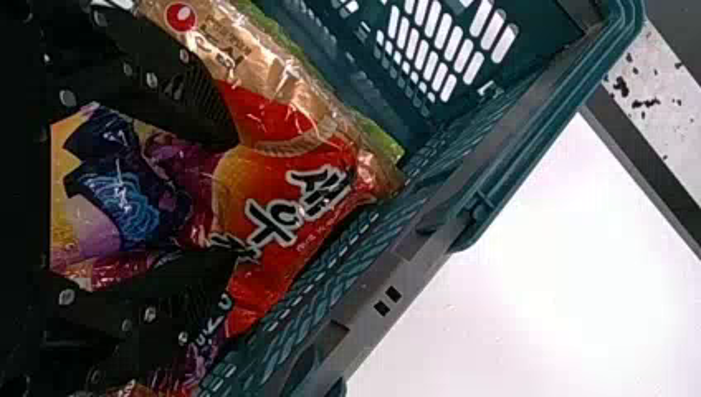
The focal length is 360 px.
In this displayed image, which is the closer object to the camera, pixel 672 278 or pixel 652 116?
pixel 672 278

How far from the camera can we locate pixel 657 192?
1356 mm

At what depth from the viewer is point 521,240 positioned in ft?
0.976

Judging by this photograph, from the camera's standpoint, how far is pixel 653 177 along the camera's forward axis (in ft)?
4.460

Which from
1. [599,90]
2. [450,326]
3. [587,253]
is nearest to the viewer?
[450,326]

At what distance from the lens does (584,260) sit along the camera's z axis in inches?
12.22

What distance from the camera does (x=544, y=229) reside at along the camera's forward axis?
11.96 inches

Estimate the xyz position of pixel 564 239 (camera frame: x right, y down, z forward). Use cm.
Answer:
(18.5, 3.6, 30.8)

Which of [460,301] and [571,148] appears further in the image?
[571,148]

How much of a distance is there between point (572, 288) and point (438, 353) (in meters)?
0.134

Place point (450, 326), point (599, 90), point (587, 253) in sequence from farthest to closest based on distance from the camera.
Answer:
point (599, 90) > point (587, 253) > point (450, 326)

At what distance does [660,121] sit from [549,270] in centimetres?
155.6

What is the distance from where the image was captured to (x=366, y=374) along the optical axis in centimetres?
25.5

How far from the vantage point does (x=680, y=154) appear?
4.603 feet

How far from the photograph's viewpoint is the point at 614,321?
1.022 feet

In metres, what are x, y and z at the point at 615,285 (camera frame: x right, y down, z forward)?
(0.236, 0.079, 0.316)

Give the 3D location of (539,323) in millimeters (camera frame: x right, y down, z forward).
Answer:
(156, 105, 294)

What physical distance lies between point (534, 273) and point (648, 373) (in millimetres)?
144

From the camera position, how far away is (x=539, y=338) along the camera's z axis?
292 mm

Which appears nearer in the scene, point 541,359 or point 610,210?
point 541,359

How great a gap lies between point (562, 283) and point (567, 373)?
0.073 metres

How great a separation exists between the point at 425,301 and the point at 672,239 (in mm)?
259

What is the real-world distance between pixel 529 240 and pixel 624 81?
4.855 feet
